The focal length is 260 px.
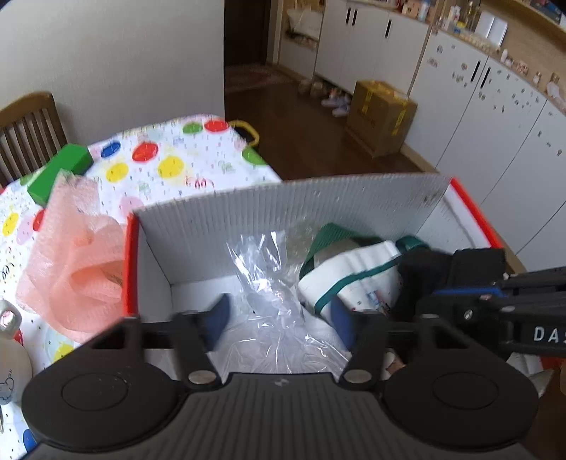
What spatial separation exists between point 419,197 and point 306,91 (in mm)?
2245

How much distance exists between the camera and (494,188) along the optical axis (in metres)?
1.157

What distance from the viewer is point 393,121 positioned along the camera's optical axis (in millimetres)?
1413

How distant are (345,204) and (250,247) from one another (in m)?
0.082

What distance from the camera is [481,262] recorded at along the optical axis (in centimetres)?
15.4

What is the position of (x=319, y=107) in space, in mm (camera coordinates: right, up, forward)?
(320, 1056, 1987)

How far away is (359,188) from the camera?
0.197 m

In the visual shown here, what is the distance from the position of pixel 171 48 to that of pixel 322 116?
1.357 m

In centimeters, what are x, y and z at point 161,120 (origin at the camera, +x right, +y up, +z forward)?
(-52.8, 51.2, 101.1)

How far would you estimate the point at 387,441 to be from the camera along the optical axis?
3.6cm

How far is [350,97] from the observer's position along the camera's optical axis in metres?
1.945

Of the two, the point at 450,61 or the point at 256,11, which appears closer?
the point at 450,61

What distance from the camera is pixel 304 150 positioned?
1588 mm

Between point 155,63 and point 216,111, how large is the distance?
15.75 inches

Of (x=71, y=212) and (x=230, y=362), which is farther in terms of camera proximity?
(x=230, y=362)

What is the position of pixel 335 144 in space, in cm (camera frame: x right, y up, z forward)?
(36.9, 60.6, 167.4)

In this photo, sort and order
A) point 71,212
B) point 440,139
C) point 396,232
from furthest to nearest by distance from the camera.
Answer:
point 440,139
point 396,232
point 71,212

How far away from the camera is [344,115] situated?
1934mm

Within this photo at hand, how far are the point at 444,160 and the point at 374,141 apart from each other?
0.485 metres

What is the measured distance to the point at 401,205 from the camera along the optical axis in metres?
0.227

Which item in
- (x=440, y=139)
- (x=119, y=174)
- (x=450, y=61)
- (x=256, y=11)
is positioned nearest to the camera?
(x=119, y=174)

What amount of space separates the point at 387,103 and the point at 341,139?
0.466 m

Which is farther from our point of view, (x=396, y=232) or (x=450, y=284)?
(x=396, y=232)
